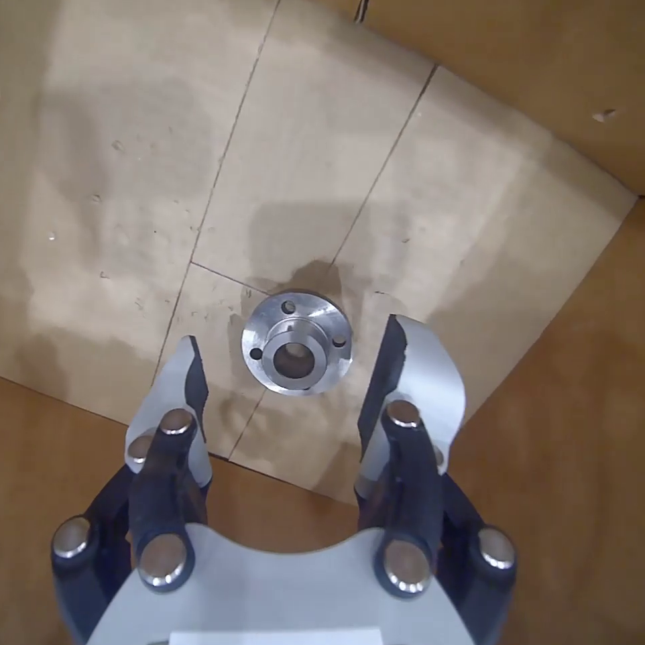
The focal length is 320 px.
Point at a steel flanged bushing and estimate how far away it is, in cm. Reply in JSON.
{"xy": [296, 338], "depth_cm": 14.8}
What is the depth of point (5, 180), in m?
0.138
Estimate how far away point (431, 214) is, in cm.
13.7
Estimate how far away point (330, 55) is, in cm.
11.6
